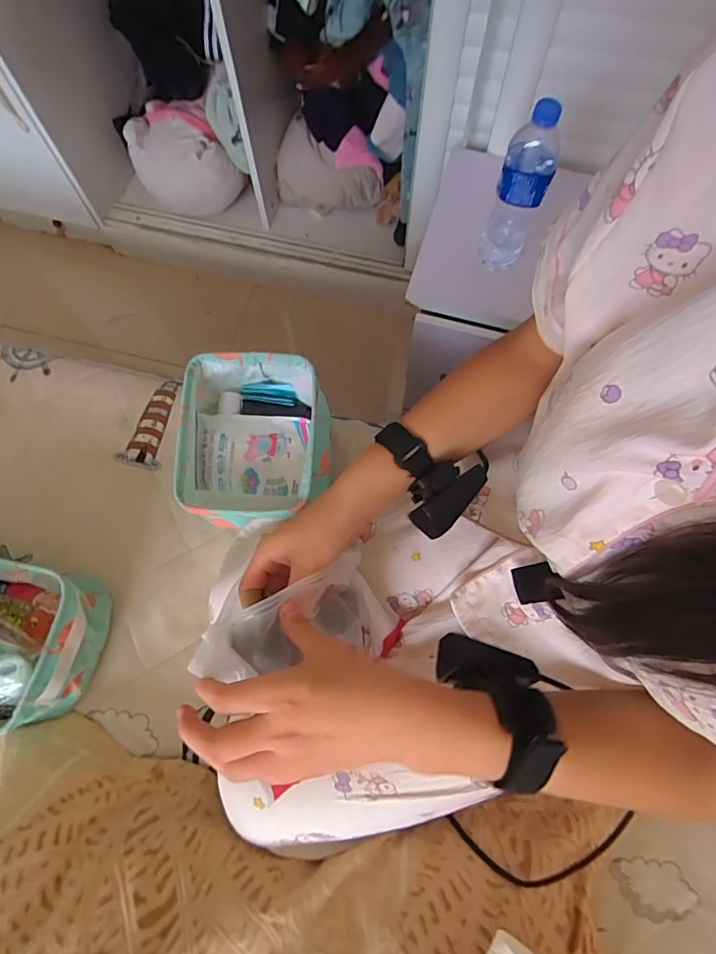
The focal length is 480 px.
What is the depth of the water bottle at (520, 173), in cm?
65.7
